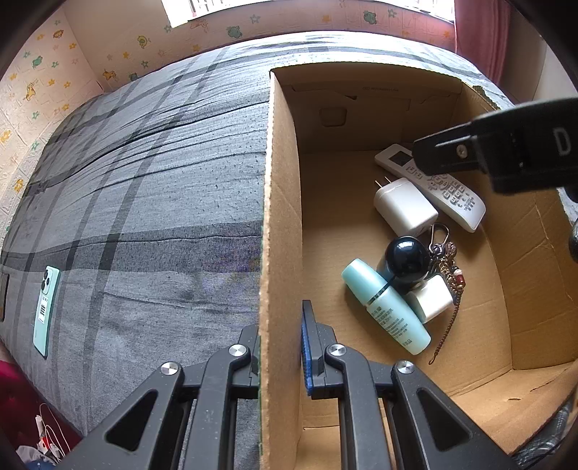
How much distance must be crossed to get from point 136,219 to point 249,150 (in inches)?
7.04

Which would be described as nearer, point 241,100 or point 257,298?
point 257,298

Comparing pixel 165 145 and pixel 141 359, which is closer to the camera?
pixel 141 359

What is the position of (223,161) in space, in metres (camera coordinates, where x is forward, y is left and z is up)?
(0.266, 0.081, 0.115)

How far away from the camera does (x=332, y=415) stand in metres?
0.132

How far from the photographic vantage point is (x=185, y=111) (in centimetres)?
36.7

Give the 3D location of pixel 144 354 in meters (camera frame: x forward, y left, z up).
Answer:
(0.167, 0.137, -0.101)

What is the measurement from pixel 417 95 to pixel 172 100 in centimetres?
53.4

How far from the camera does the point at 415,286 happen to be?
14.4 cm

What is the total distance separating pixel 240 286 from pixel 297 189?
0.333 feet

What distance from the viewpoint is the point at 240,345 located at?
8.2cm

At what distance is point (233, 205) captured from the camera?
0.753ft

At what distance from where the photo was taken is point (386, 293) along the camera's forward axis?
14.3 cm

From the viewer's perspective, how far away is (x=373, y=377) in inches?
2.63

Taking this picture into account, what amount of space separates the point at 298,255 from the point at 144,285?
186mm

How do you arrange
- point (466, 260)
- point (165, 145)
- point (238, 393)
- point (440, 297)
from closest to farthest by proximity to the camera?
point (238, 393) → point (440, 297) → point (466, 260) → point (165, 145)

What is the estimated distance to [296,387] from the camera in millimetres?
85
